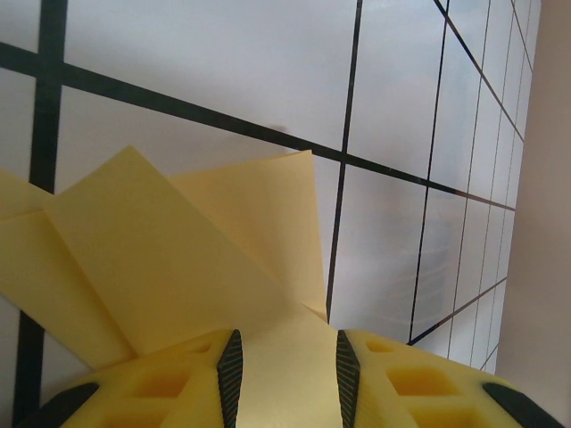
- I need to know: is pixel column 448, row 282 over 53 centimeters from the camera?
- no
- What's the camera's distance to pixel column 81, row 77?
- 6.5 centimeters
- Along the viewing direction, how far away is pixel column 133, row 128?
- 7.3 centimeters
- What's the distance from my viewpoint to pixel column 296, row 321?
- 12.2 centimeters
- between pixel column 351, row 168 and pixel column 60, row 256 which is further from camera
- pixel column 351, row 168
